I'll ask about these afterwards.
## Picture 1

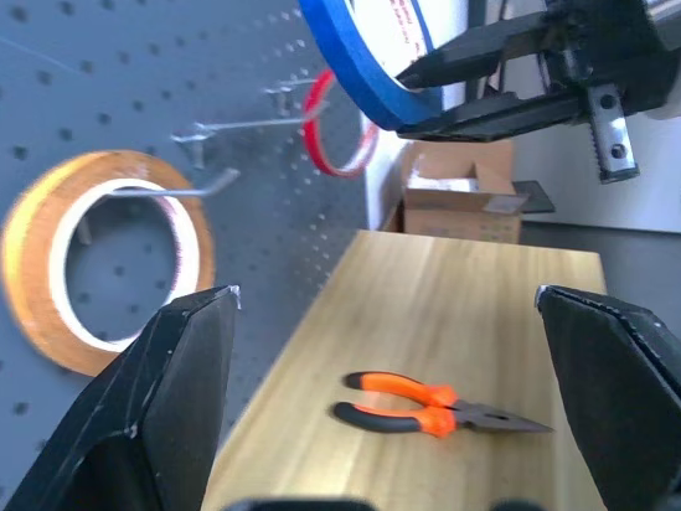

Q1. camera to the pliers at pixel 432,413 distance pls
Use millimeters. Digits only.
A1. 366

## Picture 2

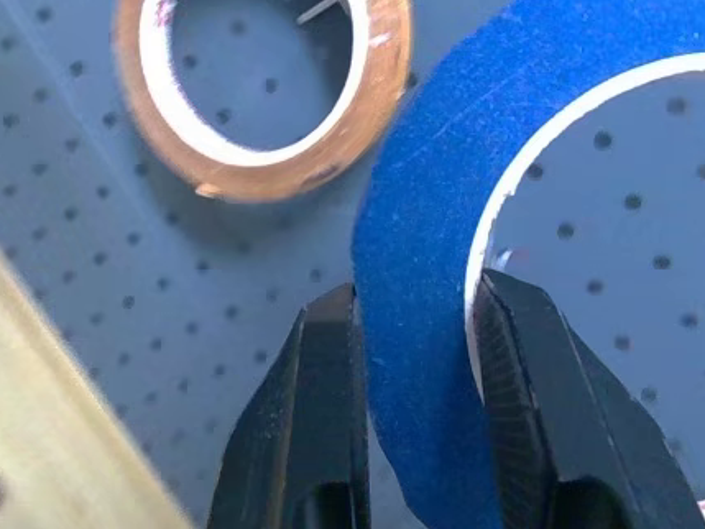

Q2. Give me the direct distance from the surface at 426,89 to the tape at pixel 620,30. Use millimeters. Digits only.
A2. 29

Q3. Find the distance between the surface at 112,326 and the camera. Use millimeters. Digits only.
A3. 310

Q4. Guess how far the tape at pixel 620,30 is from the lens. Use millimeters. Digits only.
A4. 90

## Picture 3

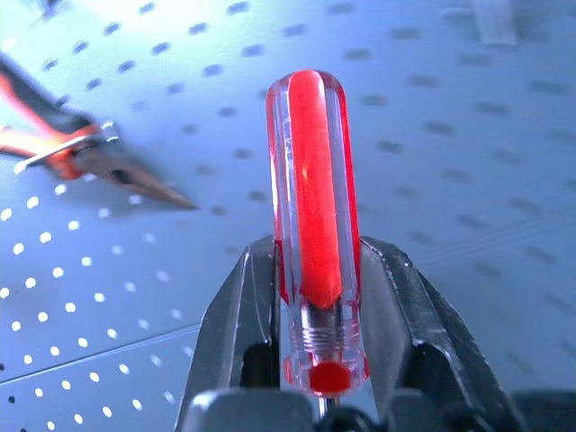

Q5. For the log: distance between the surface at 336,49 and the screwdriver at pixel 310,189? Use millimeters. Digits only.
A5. 109

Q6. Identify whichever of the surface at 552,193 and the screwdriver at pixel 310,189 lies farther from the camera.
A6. surface at 552,193

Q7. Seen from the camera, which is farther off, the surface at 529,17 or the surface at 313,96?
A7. surface at 529,17

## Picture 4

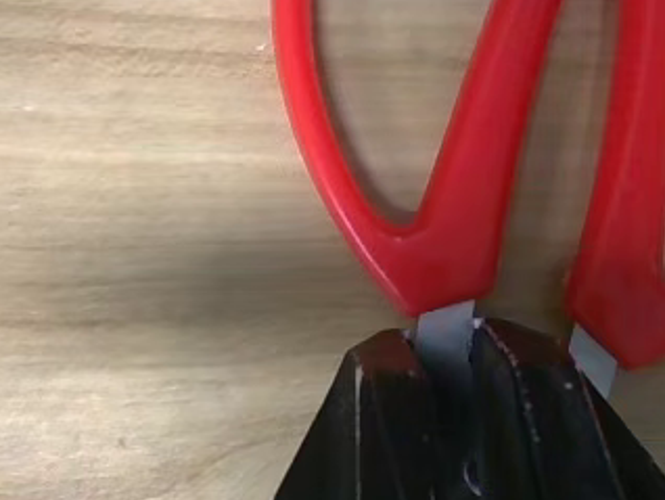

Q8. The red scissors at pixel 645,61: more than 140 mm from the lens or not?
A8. no

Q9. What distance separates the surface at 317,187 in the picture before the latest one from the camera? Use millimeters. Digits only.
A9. 94

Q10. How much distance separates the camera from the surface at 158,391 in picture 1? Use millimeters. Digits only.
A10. 67

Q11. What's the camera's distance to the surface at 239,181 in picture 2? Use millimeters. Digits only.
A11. 225

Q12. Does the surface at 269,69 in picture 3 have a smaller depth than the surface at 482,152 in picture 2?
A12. no

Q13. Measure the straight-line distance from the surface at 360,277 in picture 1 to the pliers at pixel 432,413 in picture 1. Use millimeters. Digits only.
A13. 219

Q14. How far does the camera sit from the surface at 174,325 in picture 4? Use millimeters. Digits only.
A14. 110

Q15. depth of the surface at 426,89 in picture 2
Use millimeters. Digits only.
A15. 95

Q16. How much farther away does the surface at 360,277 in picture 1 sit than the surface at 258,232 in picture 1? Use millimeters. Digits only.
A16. 168

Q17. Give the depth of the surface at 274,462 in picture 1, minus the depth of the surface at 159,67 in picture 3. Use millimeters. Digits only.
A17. 164

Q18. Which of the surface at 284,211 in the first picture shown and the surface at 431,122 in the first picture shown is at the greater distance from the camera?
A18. surface at 284,211 in the first picture shown

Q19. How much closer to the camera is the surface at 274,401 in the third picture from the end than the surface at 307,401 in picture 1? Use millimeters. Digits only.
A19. 326

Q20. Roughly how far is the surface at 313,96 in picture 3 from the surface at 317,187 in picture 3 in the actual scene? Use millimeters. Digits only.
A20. 25

